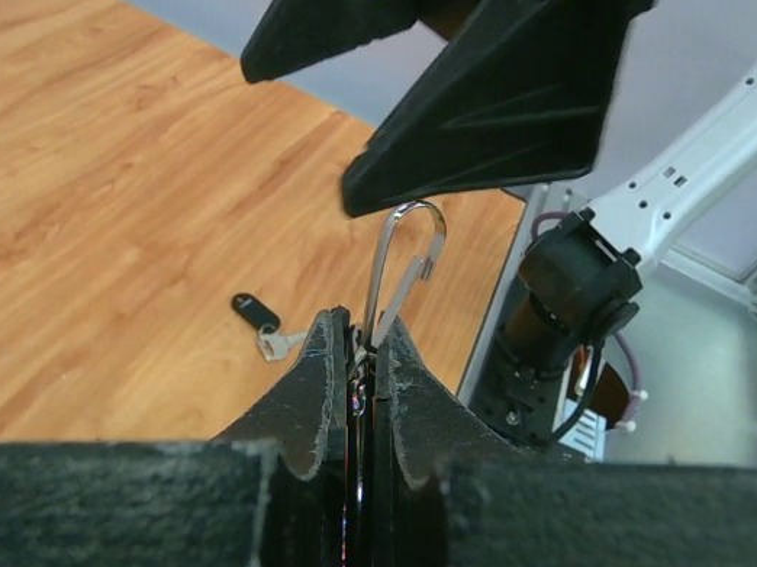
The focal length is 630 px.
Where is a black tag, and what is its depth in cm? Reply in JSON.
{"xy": [254, 312], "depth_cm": 51.6}
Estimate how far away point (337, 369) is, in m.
0.104
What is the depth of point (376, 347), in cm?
11.7
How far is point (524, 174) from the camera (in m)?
0.200
